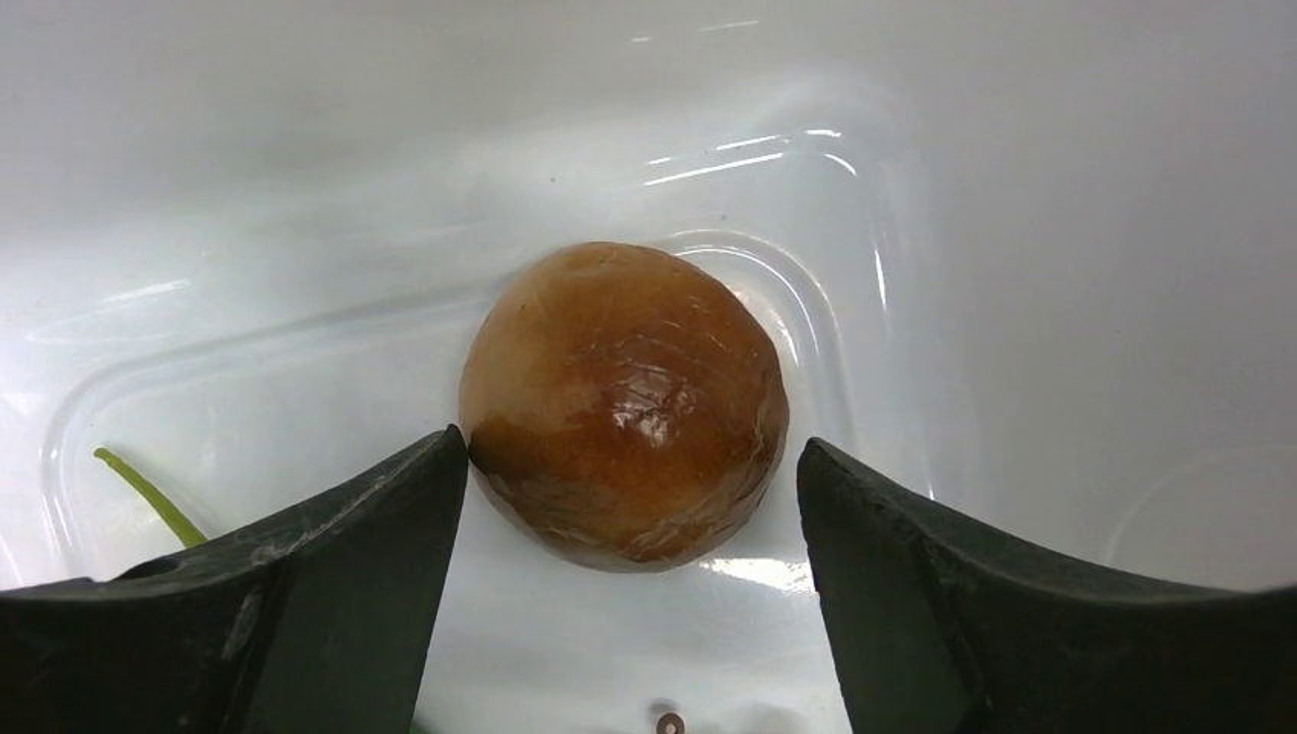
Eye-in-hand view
Input: Before I do anything, I need to know how wide the brown round food at (623, 401) is. Answer in millimeters. Format: JSON
Output: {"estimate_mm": 69}
